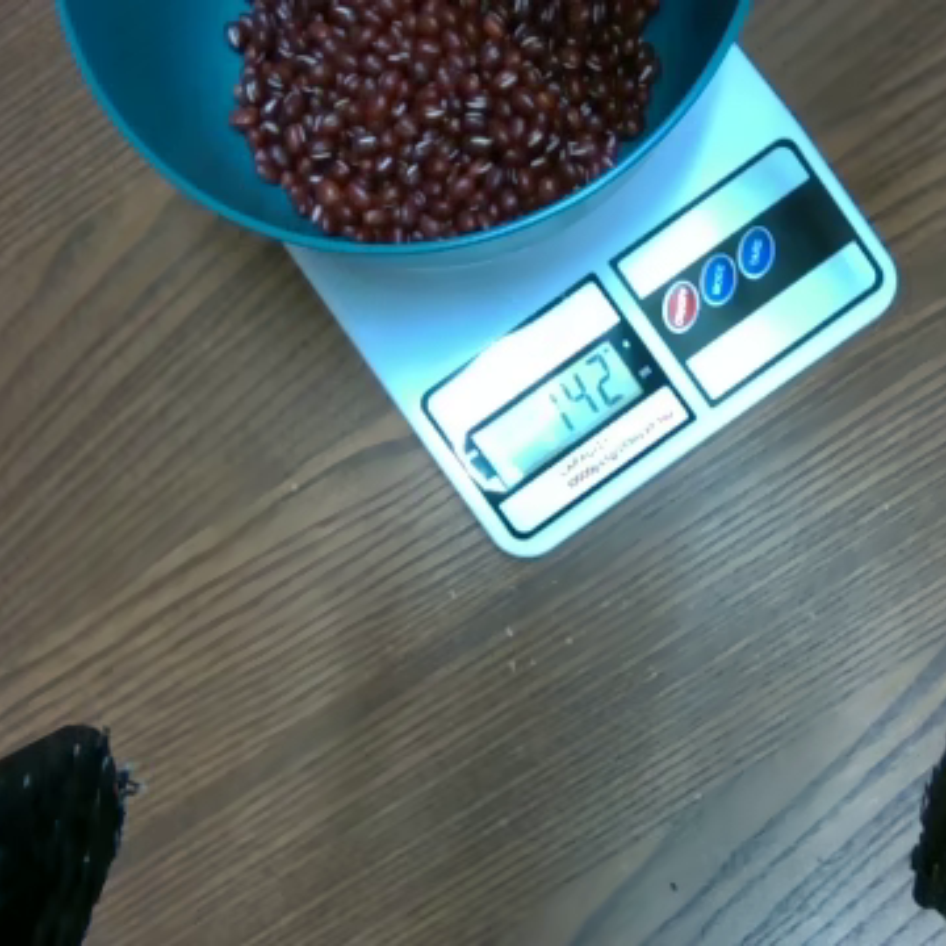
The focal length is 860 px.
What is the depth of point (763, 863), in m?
0.27
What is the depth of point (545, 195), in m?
0.23
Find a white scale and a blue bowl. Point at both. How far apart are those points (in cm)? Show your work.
White scale: pixel (571, 356), depth ≈ 26.6 cm
Blue bowl: pixel (156, 61), depth ≈ 22.4 cm
Gap across the image ≈ 13.3 cm
Depth gap = 26.6 - 22.4 = 4.2 cm
Distance = √(gap across the image² + depth gap²) = √(13.3² + 4.2²) = 13.9 cm
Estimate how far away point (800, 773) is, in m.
0.27
